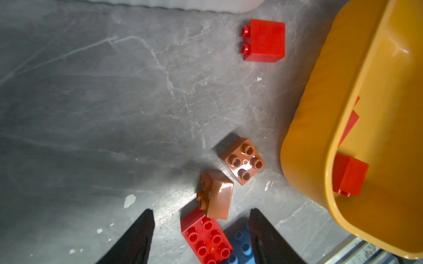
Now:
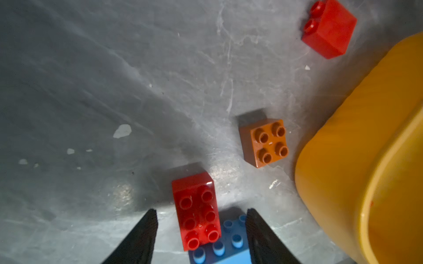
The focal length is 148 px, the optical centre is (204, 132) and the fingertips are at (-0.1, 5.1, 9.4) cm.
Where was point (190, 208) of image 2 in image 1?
[198, 240]
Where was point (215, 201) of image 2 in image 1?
[217, 225]
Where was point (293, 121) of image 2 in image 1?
[264, 128]
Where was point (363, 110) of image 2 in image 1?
[317, 99]
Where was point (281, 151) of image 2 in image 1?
[256, 165]
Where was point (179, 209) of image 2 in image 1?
[189, 243]
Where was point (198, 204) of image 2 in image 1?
[204, 234]
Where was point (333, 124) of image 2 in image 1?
[298, 117]
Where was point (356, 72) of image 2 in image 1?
[308, 56]
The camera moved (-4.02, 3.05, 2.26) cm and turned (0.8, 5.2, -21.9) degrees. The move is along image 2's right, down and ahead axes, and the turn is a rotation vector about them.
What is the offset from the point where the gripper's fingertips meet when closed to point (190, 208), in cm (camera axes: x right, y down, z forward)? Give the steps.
In image 1: (198, 240)
Lens distortion: small, but non-square pixels can throw off triangulation
Depth ≈ 11.0 cm
Right of the camera ≈ -1.0 cm
Down from the camera ≈ 5.2 cm
Offset = (right, down, depth) - fingertips = (-1.0, 5.2, 11.0) - (-0.1, 5.1, 9.4) = (-0.9, 0.1, 1.6) cm
Between the fingers? maybe
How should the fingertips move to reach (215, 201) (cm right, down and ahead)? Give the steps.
In image 1: (217, 225)
Lens distortion: small
Without the rotation = (217, 225) rotated by (-0.8, -5.2, 21.9) degrees = (167, 224)
Parallax in x = 167 - 215 = -48 px
Pixels from centre = 167 - 204 = -37 px
Depth = (focal length * move right - pixels from centre * move ahead) / parallax = (148 * (-4.02) - (-37) * 2.26) / (-48) = (-594.96 - (-83.62)) / (-48) = -511.34 / (-48) = 10.7 cm
Right of the camera ≈ 0.8 cm
Down from the camera ≈ 4.6 cm
Offset = (right, down, depth) - fingertips = (0.8, 4.6, 10.7) - (-0.1, 5.1, 9.4) = (0.9, -0.5, 1.3) cm
Between the fingers? maybe
